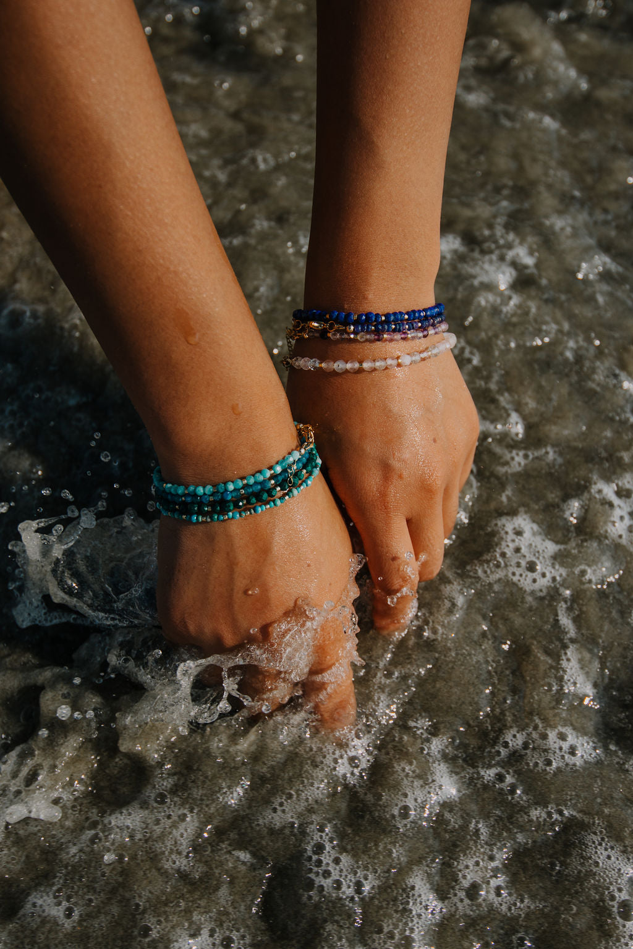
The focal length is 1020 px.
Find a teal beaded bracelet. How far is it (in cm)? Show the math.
Pixel: (241, 489)
Opposite edges: (161, 511), (319, 464)
Apparent span = √((319 - 161)² + (511 - 464)²) = 165 px
Actual span ≈ 6.2 cm
Depth = focal length · actual span / apparent span = 1020 · 6.2 / 165 = 38.3 cm
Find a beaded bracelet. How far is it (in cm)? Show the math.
Pixel: (371, 361)
Opposite edges: (285, 367), (451, 348)
Apparent span = √((451 - 285)² + (367 - 348)²) = 167 px
Actual span ≈ 6.7 cm
Depth = focal length · actual span / apparent span = 1020 · 6.7 / 167 = 40.9 cm
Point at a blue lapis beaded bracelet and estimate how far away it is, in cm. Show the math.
Pixel: (363, 322)
Opposite edges: (287, 331), (443, 320)
Apparent span = √((443 - 287)² + (331 - 320)²) = 156 px
Actual span ≈ 6.3 cm
Depth = focal length · actual span / apparent span = 1020 · 6.3 / 156 = 41.2 cm
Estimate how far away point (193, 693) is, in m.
0.44
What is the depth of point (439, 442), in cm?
41.7
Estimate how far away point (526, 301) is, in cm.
56.6
